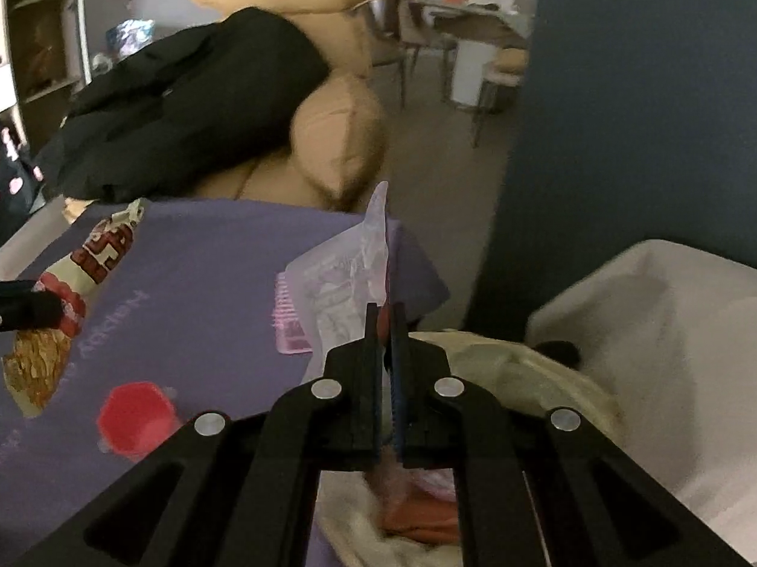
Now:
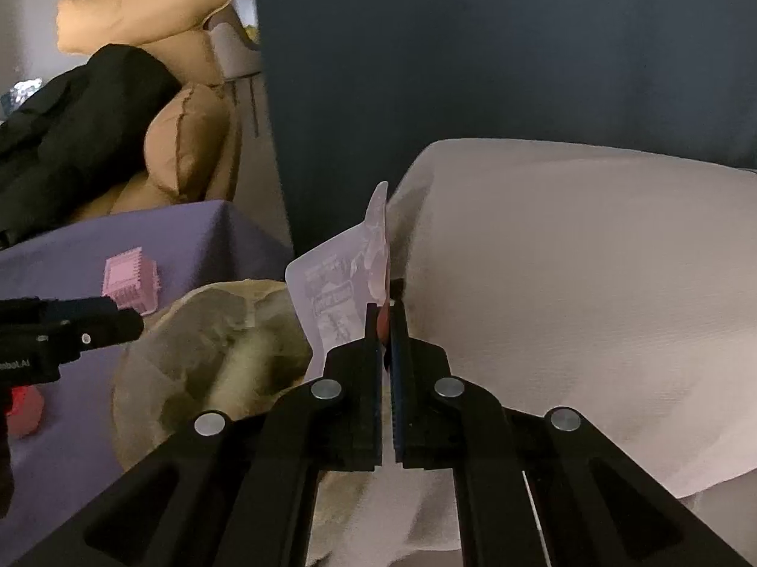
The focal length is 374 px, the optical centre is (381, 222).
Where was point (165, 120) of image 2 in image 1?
[331, 112]
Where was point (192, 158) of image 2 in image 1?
[359, 162]
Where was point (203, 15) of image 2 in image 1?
[358, 0]
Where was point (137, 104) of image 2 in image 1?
[288, 82]
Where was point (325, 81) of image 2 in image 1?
[578, 155]
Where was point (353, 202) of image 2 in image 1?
[554, 269]
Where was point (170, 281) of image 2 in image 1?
hidden
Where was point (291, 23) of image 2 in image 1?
[563, 86]
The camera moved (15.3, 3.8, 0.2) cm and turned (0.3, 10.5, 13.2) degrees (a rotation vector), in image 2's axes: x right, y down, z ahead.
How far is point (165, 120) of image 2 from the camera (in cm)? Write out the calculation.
Same point in image 1: (331, 112)
Lens distortion: too large to triangulate
Depth by eye ≈ 56.0 cm
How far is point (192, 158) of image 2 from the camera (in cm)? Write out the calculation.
Same point in image 1: (359, 162)
Lens distortion: too large to triangulate
Depth by eye ≈ 54.6 cm
